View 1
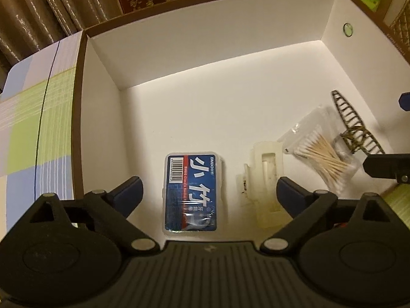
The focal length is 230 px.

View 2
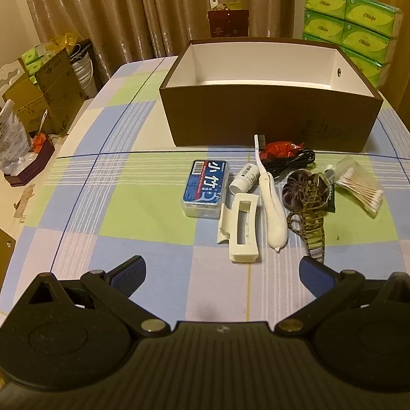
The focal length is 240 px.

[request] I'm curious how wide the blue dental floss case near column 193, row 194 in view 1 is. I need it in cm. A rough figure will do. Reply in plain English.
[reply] I'd estimate 5 centimetres.
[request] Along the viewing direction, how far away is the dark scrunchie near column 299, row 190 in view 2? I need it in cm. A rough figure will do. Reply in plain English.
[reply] The camera is 29 centimetres from the dark scrunchie near column 299, row 190 in view 2.
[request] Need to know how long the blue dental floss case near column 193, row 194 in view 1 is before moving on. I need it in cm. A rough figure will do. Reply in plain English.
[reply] 7 centimetres end to end.
